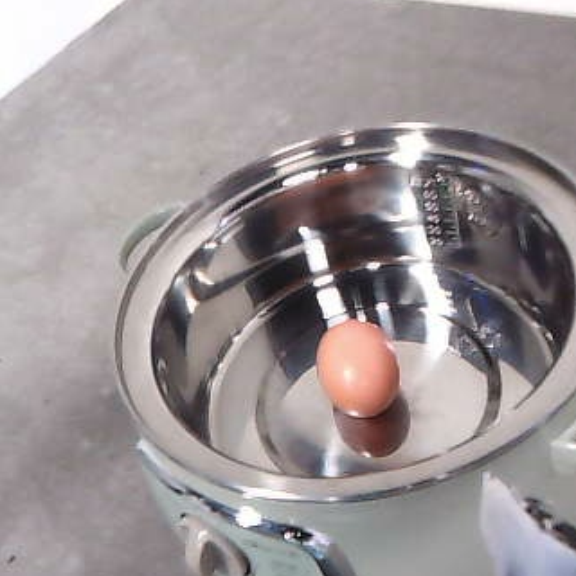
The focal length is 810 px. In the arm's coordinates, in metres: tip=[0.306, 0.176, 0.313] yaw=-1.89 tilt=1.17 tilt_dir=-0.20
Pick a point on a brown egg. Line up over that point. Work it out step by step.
Brown egg: pixel (360, 366)
Going straight down, the gripper lands: below the picture
Gap right in the picture ≈ 0.026 m
Gap up in the picture ≈ 0.210 m
Picture right, in the arm's axes = (cos(yaw), sin(yaw)) = (cos(-1.89), sin(-1.89)) = (-0.314, -0.949)
Picture up, in the arm's axes = (-sin(yaw), cos(yaw)) = (0.949, -0.314)
Move = gap right × picture right + gap up × picture up = 0.026 × (-0.314, -0.949) + 0.210 × (0.949, -0.314) = (0.191, -0.091) m
Target = tip + move = (0.306, 0.176) + (0.191, -0.091) = (0.497, 0.085) m
Length of the move = √(0.191² + (-0.091)²) = 0.212 m
Lined up already (within 0.02 m)? 0.212 ≥ 0.02, so no
